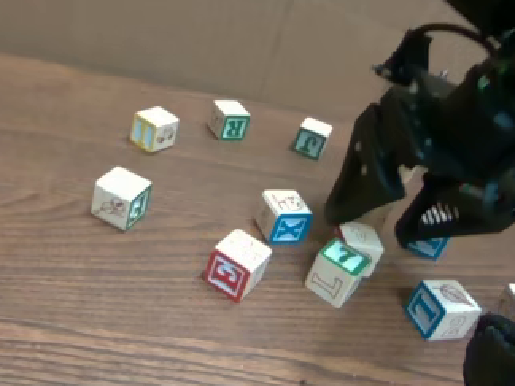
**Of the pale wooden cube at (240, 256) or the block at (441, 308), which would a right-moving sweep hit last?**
the block

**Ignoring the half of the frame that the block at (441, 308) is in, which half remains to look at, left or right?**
left

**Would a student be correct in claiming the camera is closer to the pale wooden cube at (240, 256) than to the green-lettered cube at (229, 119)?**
yes

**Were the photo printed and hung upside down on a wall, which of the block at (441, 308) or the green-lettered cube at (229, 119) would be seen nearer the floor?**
the green-lettered cube

